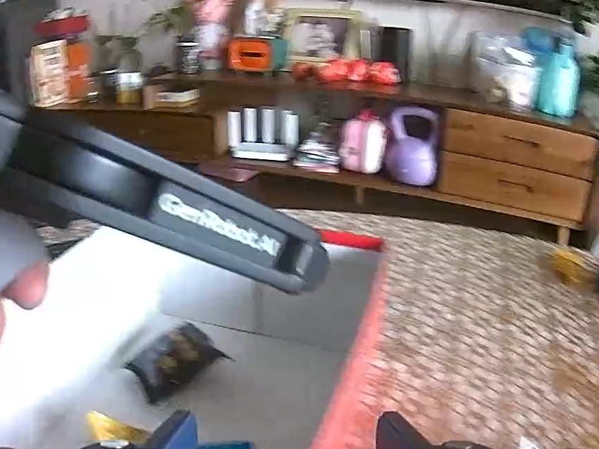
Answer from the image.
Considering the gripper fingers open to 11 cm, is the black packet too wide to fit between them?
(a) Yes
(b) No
(b)
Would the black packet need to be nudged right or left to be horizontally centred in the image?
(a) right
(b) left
(a)
